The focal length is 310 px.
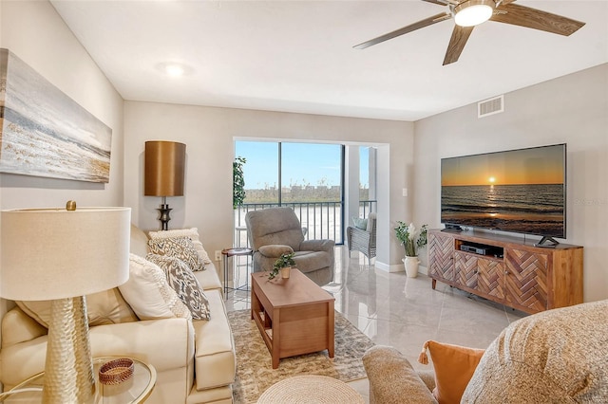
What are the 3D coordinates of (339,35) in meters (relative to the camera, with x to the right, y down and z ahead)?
(0.25, -1.17, 2.17)

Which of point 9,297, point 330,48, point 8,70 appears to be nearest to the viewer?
point 9,297

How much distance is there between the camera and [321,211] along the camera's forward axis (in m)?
6.99

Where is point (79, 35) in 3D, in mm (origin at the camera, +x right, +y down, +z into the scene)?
(-1557, -1155, 2152)

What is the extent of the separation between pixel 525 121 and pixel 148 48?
3.64m

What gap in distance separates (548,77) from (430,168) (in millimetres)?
1807

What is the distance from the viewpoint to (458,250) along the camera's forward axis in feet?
11.8

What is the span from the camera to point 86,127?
2271mm

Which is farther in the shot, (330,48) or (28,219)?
(330,48)

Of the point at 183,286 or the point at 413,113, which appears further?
the point at 413,113

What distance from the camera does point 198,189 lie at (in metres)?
3.95

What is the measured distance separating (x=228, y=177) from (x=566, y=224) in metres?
3.68

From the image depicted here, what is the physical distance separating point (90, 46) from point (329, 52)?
5.88 feet

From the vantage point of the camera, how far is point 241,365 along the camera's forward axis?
7.33 feet

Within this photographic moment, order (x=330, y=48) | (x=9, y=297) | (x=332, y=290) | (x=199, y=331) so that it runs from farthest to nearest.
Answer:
(x=332, y=290) > (x=330, y=48) > (x=199, y=331) > (x=9, y=297)

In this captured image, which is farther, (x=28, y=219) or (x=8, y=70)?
(x=8, y=70)

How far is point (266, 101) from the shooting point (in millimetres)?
3773

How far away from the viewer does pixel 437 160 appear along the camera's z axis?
445cm

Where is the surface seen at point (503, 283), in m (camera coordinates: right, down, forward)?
(1.97, 0.80, 3.06)

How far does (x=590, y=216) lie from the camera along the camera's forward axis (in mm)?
2764

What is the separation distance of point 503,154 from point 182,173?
3.55 meters

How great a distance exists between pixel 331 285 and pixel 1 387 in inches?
130

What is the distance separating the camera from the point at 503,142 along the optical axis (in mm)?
3498
